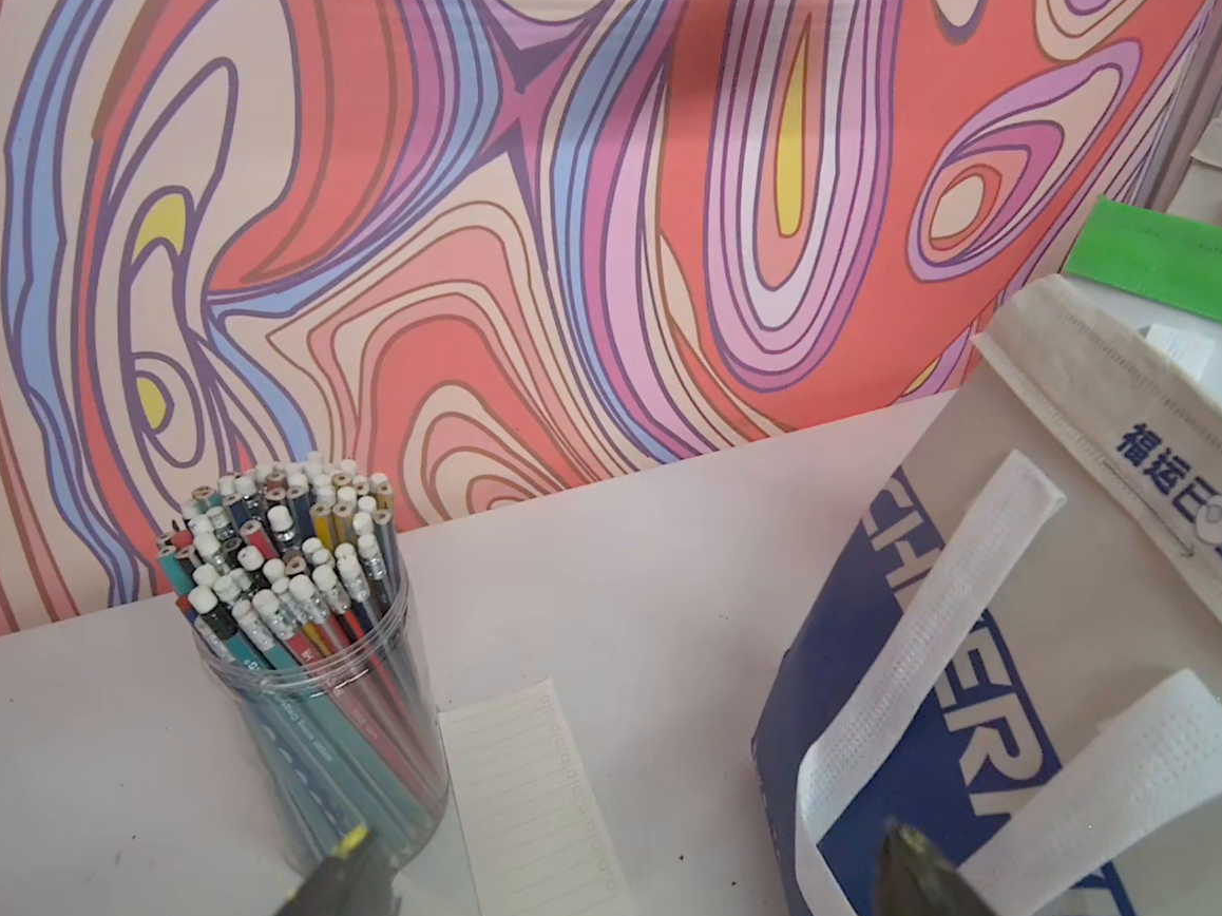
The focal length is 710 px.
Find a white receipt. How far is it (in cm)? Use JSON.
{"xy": [554, 895], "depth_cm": 34.6}
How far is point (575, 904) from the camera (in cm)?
34.3
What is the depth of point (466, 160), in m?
0.46
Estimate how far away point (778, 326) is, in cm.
64.0
